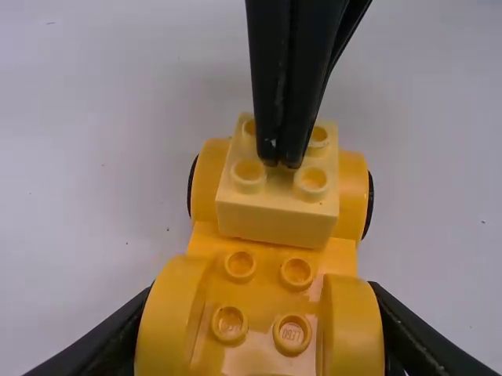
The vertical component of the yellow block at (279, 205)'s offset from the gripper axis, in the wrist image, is 3.4 cm up.
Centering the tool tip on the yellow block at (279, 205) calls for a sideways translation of 0.5 cm right.
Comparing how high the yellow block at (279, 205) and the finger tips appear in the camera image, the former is higher.
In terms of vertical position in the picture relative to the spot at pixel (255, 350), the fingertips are further up.
